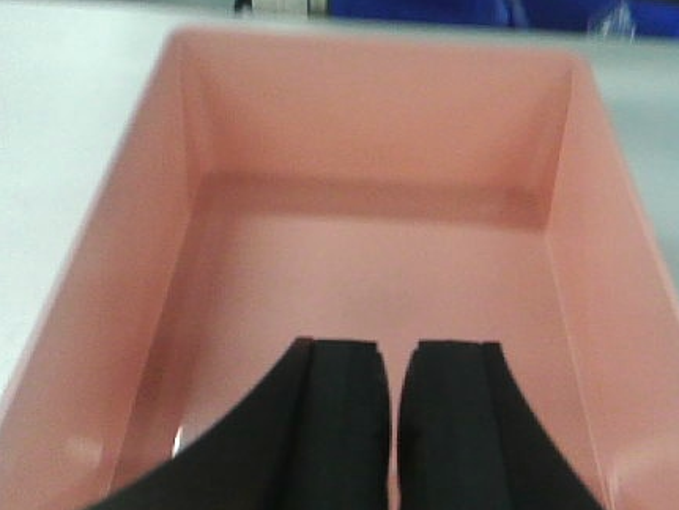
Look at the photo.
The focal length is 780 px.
1. Tell me: the point at (241, 354) or the point at (35, 175), which is nearer the camera?
Pretty sure it's the point at (241, 354).
2. The pink bin at (372, 246) or the point at (14, 454), which one's closer?
It's the point at (14, 454).
3. What's the camera depth reading for the point at (341, 299)?
It's roughly 16.8 inches from the lens.
4. Estimate depth: the point at (172, 35).
It's 16.7 inches away.
